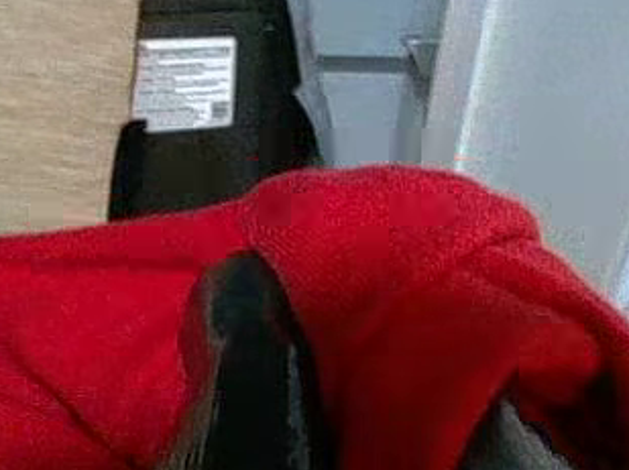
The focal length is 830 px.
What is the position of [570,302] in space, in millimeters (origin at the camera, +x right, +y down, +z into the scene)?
(24, 6, 77)

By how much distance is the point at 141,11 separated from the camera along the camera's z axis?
343mm

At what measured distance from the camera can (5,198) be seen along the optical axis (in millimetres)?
350

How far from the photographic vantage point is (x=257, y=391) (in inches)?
2.51

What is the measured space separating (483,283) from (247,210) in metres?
0.035

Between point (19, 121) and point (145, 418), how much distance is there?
10.54 inches

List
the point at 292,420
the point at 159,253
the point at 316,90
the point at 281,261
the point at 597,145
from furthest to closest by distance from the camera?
the point at 316,90, the point at 597,145, the point at 159,253, the point at 281,261, the point at 292,420

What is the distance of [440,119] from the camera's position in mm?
350

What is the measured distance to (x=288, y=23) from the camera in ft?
1.243

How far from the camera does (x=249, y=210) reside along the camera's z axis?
102 millimetres

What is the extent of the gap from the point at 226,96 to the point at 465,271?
0.306 metres

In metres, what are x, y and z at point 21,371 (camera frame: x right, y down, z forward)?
(-0.040, 0.018, 0.108)

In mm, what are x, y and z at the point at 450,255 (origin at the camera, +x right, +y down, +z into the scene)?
(13, 2, 80)

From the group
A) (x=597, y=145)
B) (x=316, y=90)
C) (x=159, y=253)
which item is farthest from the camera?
(x=316, y=90)

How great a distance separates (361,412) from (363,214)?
2.5cm

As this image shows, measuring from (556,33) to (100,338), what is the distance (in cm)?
22.7

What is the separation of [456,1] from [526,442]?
299 mm

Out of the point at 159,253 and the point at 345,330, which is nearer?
the point at 345,330

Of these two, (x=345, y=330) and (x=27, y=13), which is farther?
(x=27, y=13)

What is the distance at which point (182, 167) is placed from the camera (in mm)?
379

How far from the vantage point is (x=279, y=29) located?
377mm

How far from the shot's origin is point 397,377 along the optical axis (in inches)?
2.65

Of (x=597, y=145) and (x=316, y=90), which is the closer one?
(x=597, y=145)
